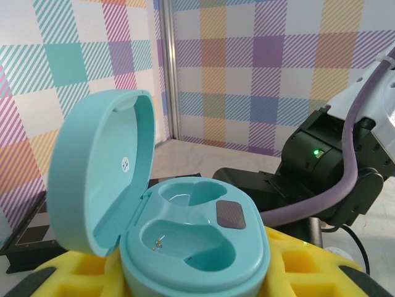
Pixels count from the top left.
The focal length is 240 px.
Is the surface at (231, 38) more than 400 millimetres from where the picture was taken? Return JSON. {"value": true}
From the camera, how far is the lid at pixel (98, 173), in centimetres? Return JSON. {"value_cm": 7.0}
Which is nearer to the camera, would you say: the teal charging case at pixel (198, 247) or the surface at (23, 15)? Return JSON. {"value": "teal charging case at pixel (198, 247)"}
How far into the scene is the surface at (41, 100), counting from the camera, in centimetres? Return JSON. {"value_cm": 50.7}
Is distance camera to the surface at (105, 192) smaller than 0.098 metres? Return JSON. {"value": true}
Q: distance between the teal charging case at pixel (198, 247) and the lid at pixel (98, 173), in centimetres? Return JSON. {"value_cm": 3.5}
